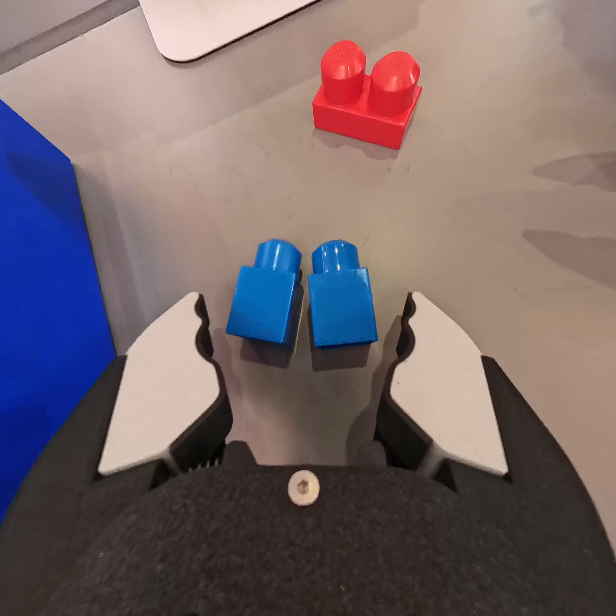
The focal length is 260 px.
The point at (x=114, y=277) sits 18.5 cm from the camera.
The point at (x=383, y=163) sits 17.6 cm from the camera.
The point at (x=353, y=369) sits 15.3 cm from the camera.
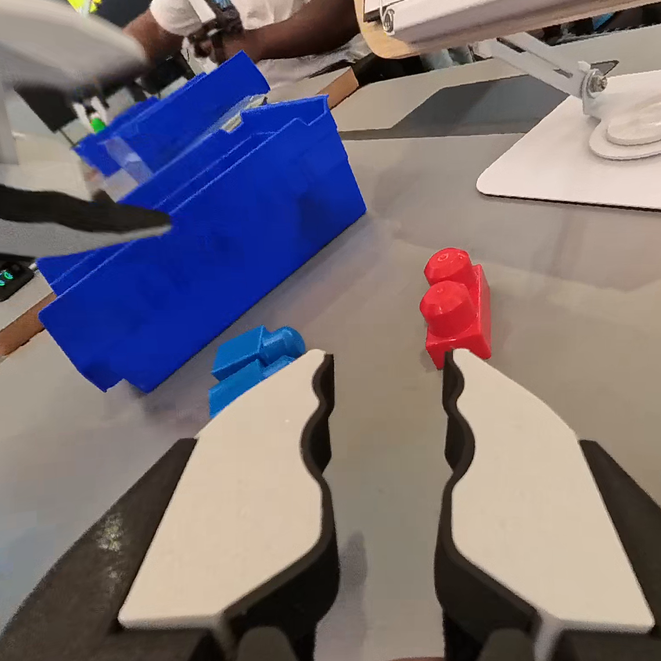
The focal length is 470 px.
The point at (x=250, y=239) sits 42.2 cm from the camera.
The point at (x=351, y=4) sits 121.3 cm from the camera.
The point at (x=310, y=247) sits 45.4 cm from the camera.
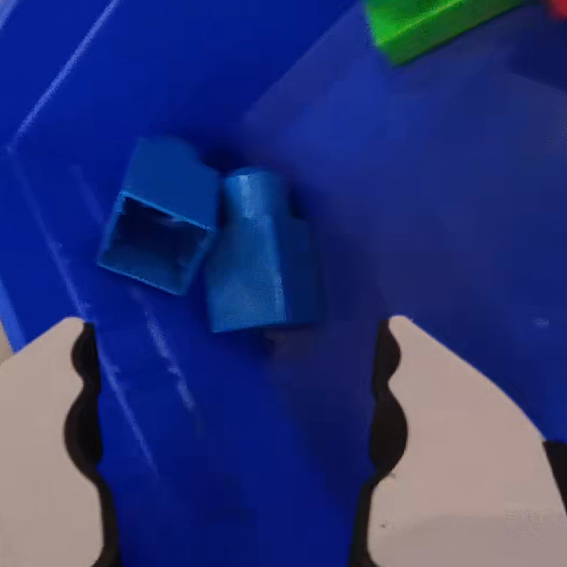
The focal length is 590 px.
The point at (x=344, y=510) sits 21.9 cm from the camera.
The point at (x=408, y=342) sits 11.5 cm from the camera.
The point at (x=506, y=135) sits 20.1 cm from the camera.
